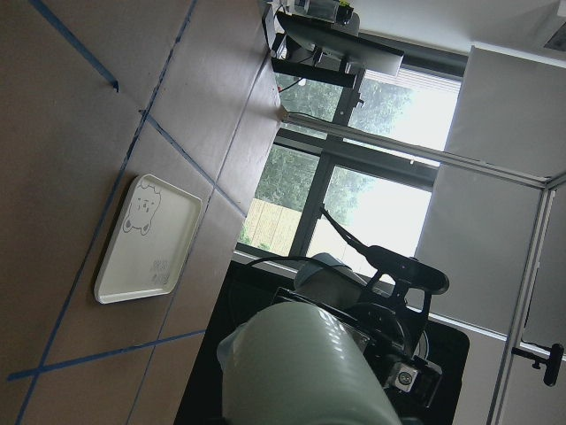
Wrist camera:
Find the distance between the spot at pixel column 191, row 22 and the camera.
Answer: 683 mm
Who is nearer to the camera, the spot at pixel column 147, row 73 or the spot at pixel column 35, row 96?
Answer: the spot at pixel column 35, row 96
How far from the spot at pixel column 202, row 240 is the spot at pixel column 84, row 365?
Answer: 442 mm
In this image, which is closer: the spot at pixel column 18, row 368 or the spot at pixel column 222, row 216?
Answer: the spot at pixel column 18, row 368
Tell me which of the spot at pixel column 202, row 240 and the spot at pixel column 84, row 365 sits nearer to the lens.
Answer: the spot at pixel column 84, row 365
